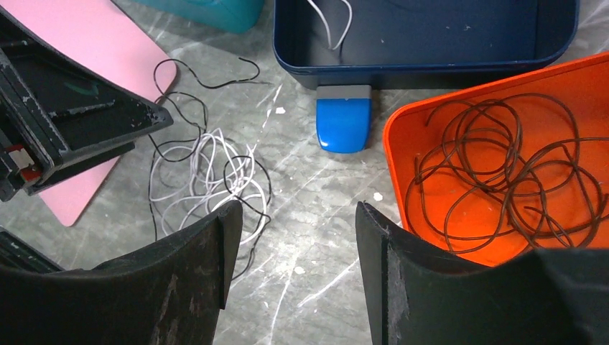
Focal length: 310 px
To place the navy tray at (421, 43) at the orange tray at (574, 82), which direction across the image would it travel, left or right?
Right.
Is it at most 0.2m in a straight line from the gripper's fingertips to the blue eraser at (343, 111)? (yes/no)
Yes.
To place the blue eraser at (343, 111) at the navy tray at (421, 43), would a person move it down or up in the picture?
Up.
With a forward move of 0.2m, do the fingertips end up beyond where they'd be level with the navy tray at (421, 43)? (yes/no)
Yes.
